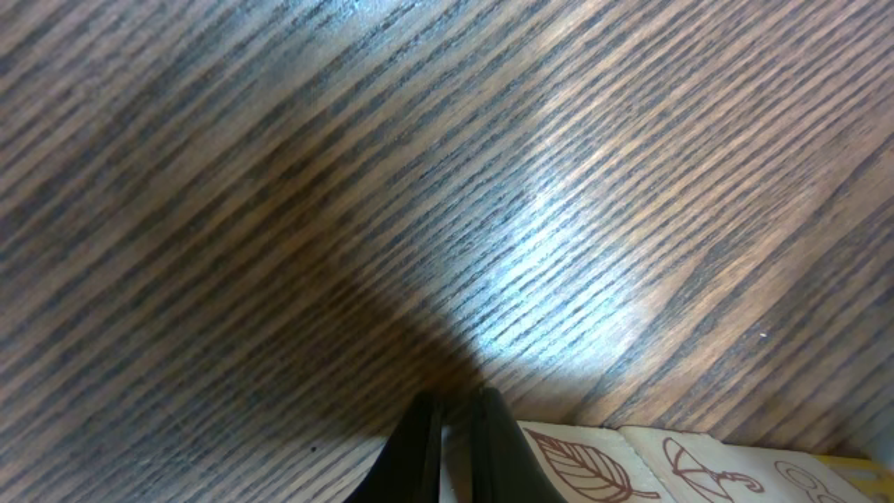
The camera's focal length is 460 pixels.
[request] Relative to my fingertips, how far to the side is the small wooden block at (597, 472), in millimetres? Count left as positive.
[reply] -30
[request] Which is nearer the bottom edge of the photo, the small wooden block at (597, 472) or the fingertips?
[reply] the small wooden block at (597, 472)
